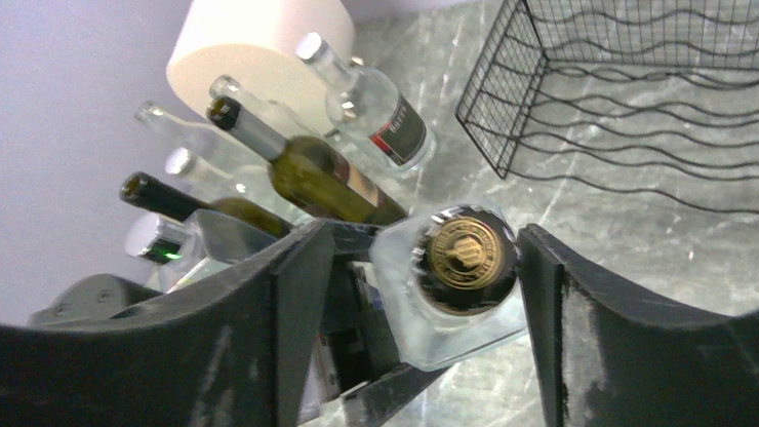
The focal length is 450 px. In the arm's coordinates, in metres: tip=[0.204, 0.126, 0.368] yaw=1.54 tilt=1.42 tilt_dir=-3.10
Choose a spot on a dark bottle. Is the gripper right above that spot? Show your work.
Dark bottle: at (465, 253)
Where the gripper would land: (428, 237)
Offset right in the image ~ 0.011 m
Offset up in the image ~ -0.006 m
Image right, in the arm's axes = (cos(yaw), sin(yaw)) = (cos(1.54), sin(1.54)) = (0.031, 1.000)
Image up, in the arm's axes = (-sin(yaw), cos(yaw)) = (-1.000, 0.031)
Move = offset right * image right + offset up * image up = 0.011 * (0.031, 1.000) + (-0.006) * (-1.000, 0.031) = (0.006, 0.011) m
New position = tip + move = (0.204, 0.126) + (0.006, 0.011) = (0.210, 0.137) m
Distance to move = sqrt(0.006**2 + 0.011**2) = 0.013 m
Lined up (within 0.02 m)? 0.013 < 0.02, so yes
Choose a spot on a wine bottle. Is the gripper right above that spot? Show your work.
Wine bottle: at (317, 180)
Where the gripper would land: (428, 237)
Offset right in the image ~ -0.216 m
Offset up in the image ~ 0.170 m
Image right, in the arm's axes = (cos(yaw), sin(yaw)) = (cos(1.54), sin(1.54)) = (0.031, 1.000)
Image up, in the arm's axes = (-sin(yaw), cos(yaw)) = (-1.000, 0.031)
Move = offset right * image right + offset up * image up = -0.216 * (0.031, 1.000) + 0.170 * (-1.000, 0.031) = (-0.177, -0.211) m
New position = tip + move = (0.204, 0.126) + (-0.177, -0.211) = (0.027, -0.085) m
Distance to move = sqrt((-0.177)**2 + (-0.211)**2) = 0.275 m
Lined up (within 0.02 m)? 0.275 >= 0.02, so no
